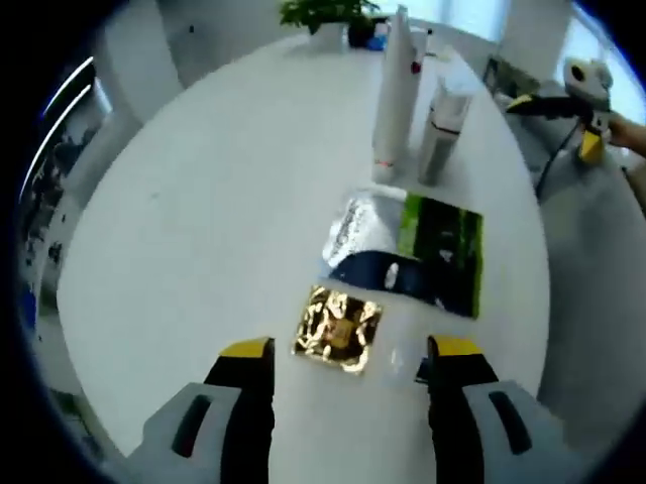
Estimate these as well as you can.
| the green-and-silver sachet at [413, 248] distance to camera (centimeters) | 19.5 |
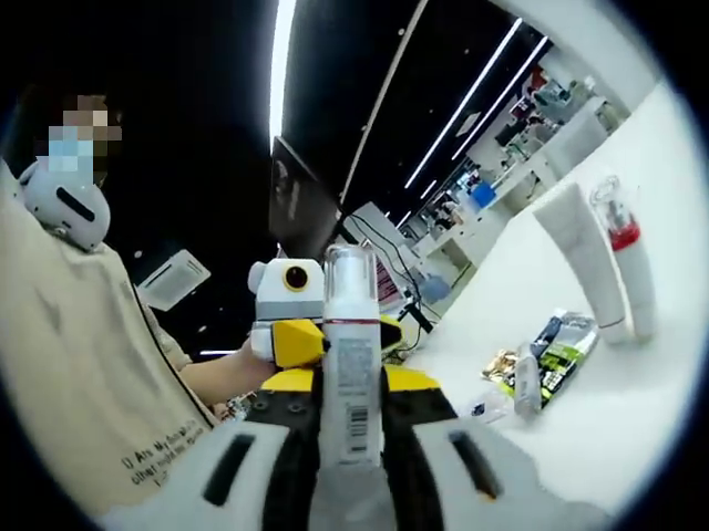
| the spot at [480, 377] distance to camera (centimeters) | 31.7 |
